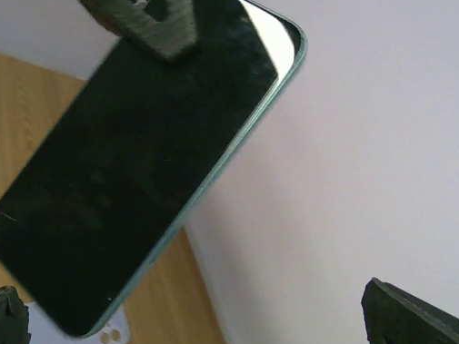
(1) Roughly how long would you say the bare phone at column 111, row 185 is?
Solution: Approx. 14.2 cm.
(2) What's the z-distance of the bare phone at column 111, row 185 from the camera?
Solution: Approx. 13.8 cm.
